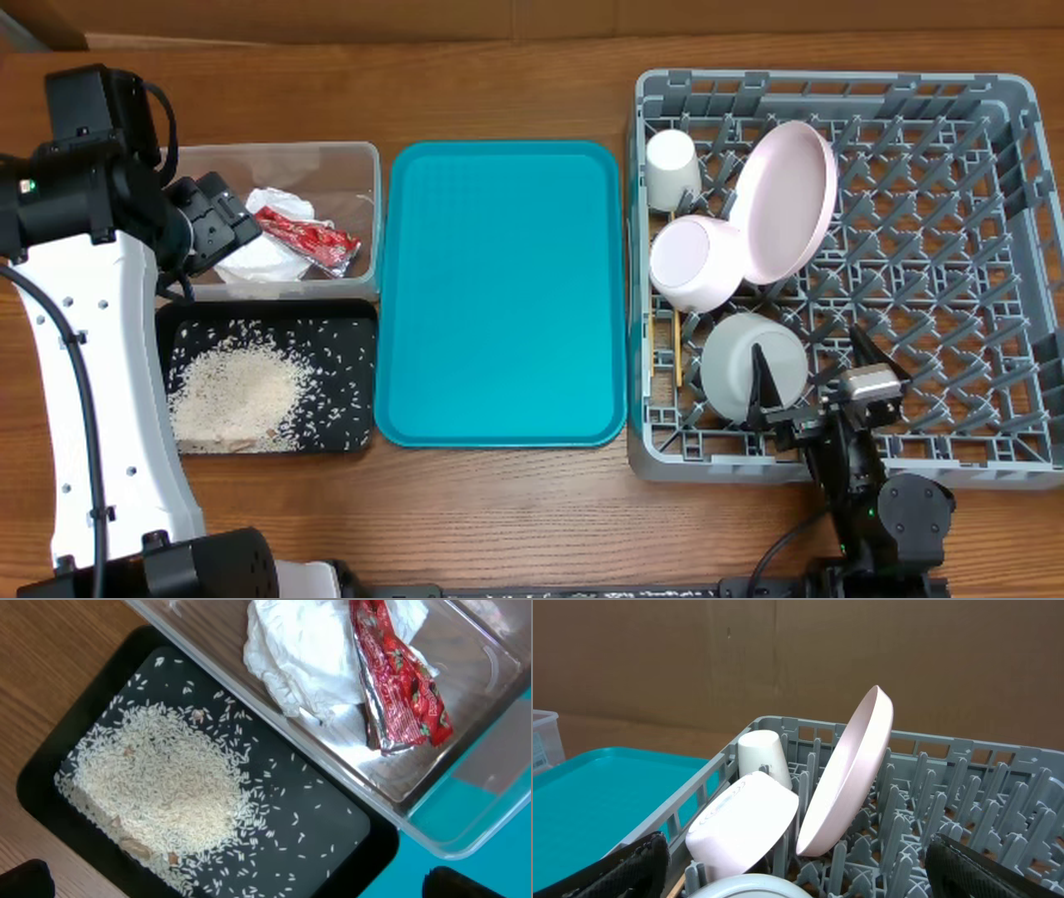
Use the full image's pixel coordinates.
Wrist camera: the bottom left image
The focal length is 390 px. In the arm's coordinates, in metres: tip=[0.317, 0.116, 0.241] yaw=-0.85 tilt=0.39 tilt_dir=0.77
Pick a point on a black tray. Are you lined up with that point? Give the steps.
Black tray: at (334, 842)
Going straight down, the gripper lands at: (245, 765)
Error right in the image ≈ 0.079 m
Error up in the image ≈ -0.068 m
Image right, in the arm's axes = (cos(yaw), sin(yaw)) = (cos(-0.85), sin(-0.85)) = (0.660, -0.751)
Image up, in the arm's axes = (-sin(yaw), cos(yaw)) = (0.751, 0.660)
Move = error right × image right + error up × image up = 0.079 × (0.660, -0.751) + (-0.068) × (0.751, 0.660) = (0.001, -0.104) m
Target = tip + move = (0.317, 0.116) + (0.001, -0.104) = (0.318, 0.012) m
Length of the move = √(0.001² + (-0.104)²) = 0.104 m
Lined up (within 0.02 m)? 0.104 ≥ 0.02, so no
